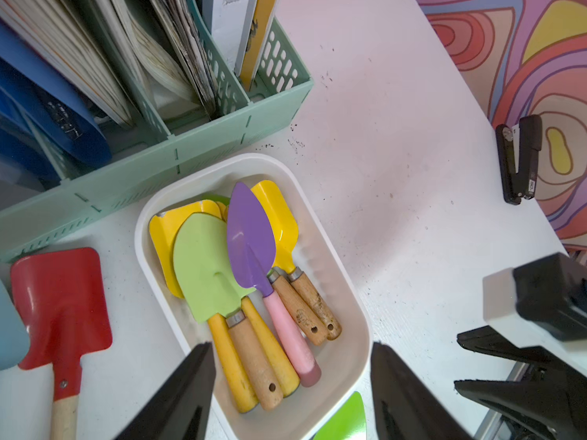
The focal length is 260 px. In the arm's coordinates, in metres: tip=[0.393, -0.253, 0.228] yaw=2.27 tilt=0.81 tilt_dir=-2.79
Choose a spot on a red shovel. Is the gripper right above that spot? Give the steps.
Red shovel: at (60, 304)
Going straight down, the gripper lands at: (227, 316)
Gap right in the image ~ -0.146 m
Gap up in the image ~ 0.013 m
Image right, in the arm's axes = (cos(yaw), sin(yaw)) = (cos(2.27), sin(2.27)) = (-0.644, 0.765)
Image up, in the arm's axes = (-sin(yaw), cos(yaw)) = (-0.765, -0.644)
Move = gap right * image right + gap up * image up = -0.146 * (-0.644, 0.765) + 0.013 * (-0.765, -0.644) = (0.084, -0.120) m
Goal = tip + move = (0.393, -0.253) + (0.084, -0.120) = (0.477, -0.373) m
Length of the move = sqrt(0.084**2 + (-0.120)**2) = 0.146 m
Lined up (within 0.02 m)? 0.146 >= 0.02, so no
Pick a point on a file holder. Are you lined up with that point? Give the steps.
File holder: at (197, 151)
Going straight down, the gripper lands at: (227, 316)
Gap right in the image ~ -0.042 m
Gap up in the image ~ 0.152 m
Image right, in the arm's axes = (cos(yaw), sin(yaw)) = (cos(2.27), sin(2.27)) = (-0.644, 0.765)
Image up, in the arm's axes = (-sin(yaw), cos(yaw)) = (-0.765, -0.644)
Move = gap right * image right + gap up * image up = -0.042 * (-0.644, 0.765) + 0.152 * (-0.765, -0.644) = (-0.089, -0.130) m
Goal = tip + move = (0.393, -0.253) + (-0.089, -0.130) = (0.304, -0.383) m
Length of the move = sqrt((-0.089)**2 + (-0.130)**2) = 0.158 m
Lined up (within 0.02 m)? 0.158 >= 0.02, so no
